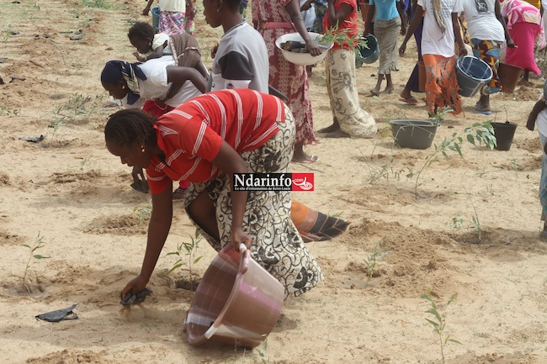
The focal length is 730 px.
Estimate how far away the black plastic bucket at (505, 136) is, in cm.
666.8
